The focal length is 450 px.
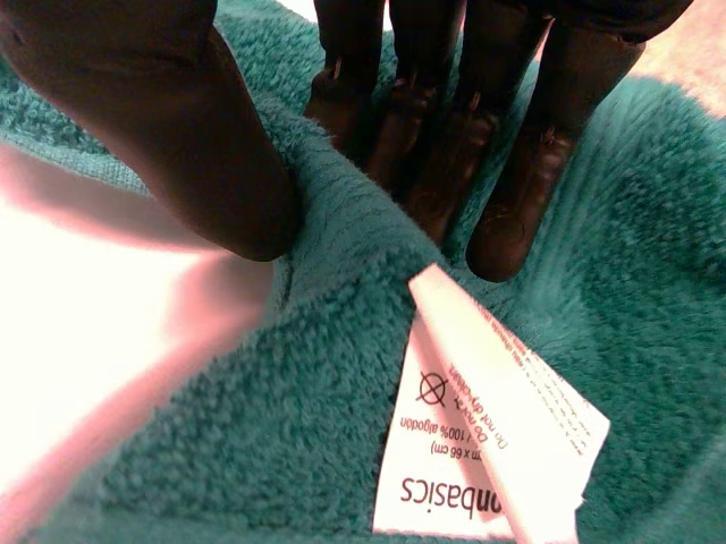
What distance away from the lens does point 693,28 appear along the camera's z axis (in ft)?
1.496
